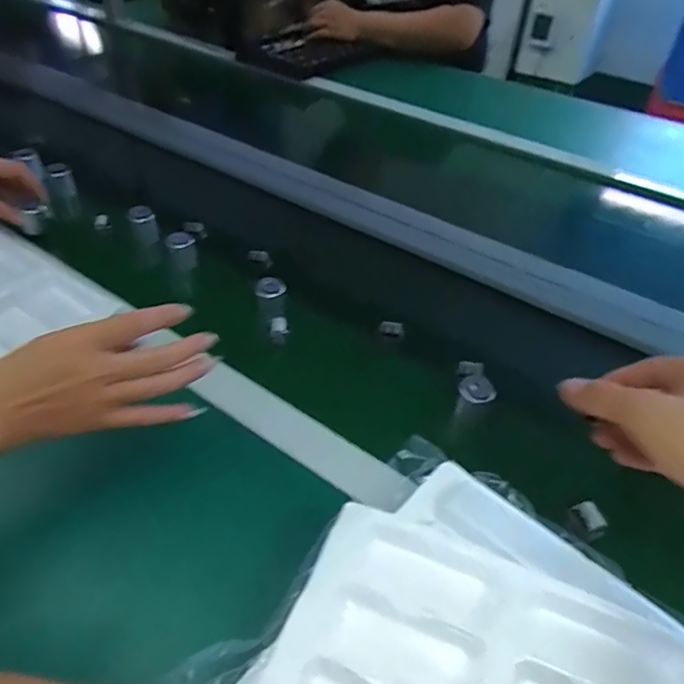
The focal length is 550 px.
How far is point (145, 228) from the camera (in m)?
0.676
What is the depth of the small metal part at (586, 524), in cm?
42.8
